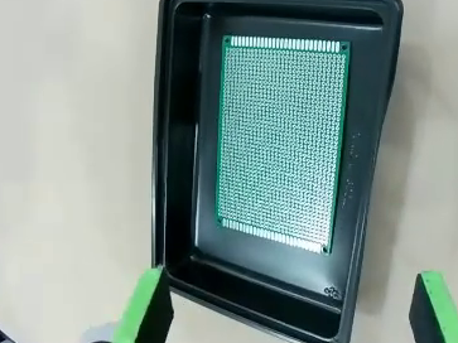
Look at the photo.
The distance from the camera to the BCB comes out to 259 mm.
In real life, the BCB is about 122 mm long.
